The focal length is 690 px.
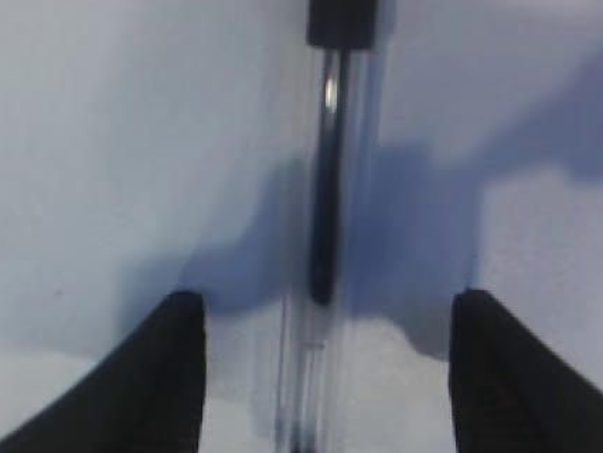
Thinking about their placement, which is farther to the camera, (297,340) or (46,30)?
(297,340)

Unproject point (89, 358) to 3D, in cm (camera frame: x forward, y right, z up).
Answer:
(11.9, -3.5, -2.2)

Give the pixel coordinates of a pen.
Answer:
[329,197]

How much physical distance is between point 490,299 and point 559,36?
0.043m

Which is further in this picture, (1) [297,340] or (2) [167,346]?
(1) [297,340]

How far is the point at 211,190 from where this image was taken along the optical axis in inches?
4.33

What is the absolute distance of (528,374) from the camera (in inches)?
3.56

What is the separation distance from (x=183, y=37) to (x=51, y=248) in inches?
1.55

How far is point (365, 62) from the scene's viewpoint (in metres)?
0.104

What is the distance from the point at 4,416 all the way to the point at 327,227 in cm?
6.3

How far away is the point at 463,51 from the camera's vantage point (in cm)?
10.5

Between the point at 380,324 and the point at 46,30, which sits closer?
the point at 46,30

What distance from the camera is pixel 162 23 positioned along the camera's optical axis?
100 mm

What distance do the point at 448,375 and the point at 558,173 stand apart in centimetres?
4.0

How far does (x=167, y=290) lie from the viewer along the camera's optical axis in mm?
116

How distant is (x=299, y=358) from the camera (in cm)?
12.2

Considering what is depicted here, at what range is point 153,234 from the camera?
112 millimetres

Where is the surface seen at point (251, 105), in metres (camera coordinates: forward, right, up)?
(0.105, -0.008, 0.018)
